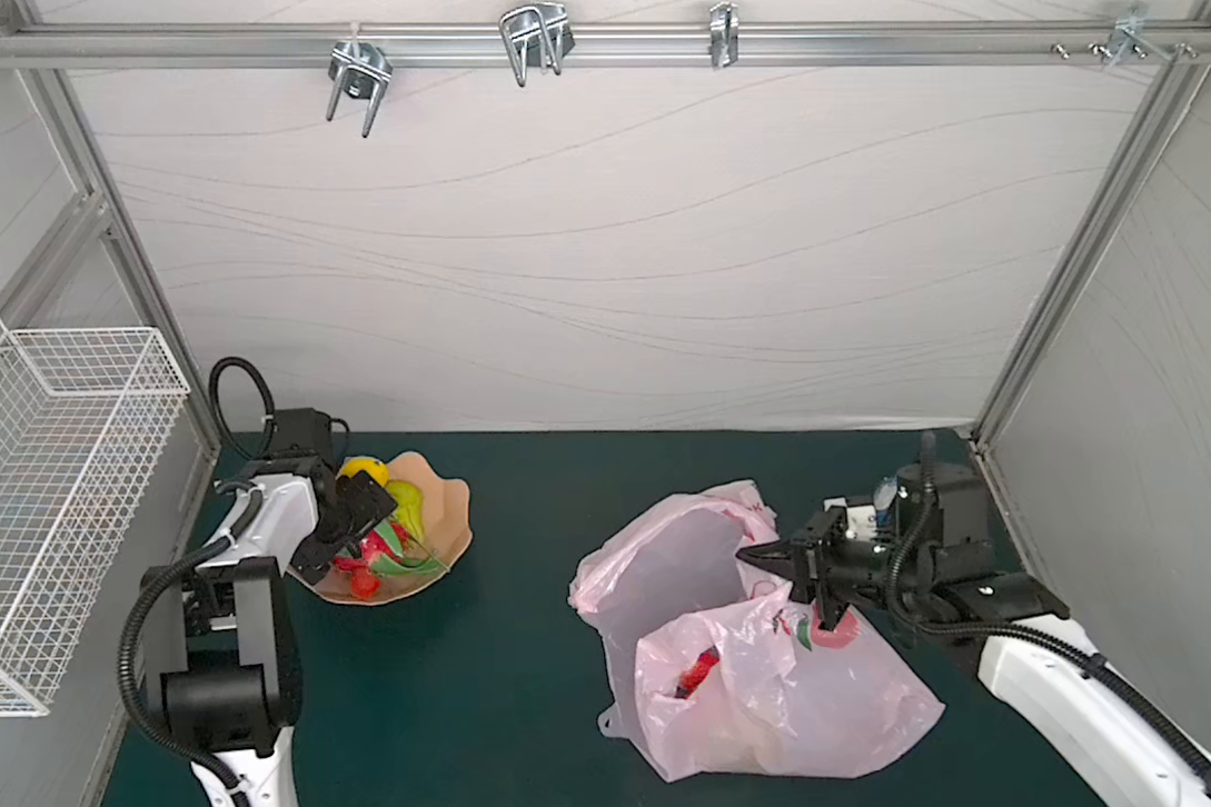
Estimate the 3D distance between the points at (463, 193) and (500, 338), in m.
0.22
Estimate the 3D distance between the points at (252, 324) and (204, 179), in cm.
20.7
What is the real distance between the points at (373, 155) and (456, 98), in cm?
12.2
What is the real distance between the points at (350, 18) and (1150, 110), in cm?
86.4
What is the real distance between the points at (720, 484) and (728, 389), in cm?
35.1
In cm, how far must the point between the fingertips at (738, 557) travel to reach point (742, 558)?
1.2
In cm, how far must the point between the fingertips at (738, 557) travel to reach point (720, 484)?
14.0
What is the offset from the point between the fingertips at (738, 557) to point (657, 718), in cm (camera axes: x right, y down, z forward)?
-8.1, 15.8, -0.6
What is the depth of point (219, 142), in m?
0.93
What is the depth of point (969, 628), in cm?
59.3
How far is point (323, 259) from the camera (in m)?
1.04
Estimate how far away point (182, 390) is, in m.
0.82
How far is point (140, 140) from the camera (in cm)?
92.8
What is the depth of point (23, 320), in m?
0.80
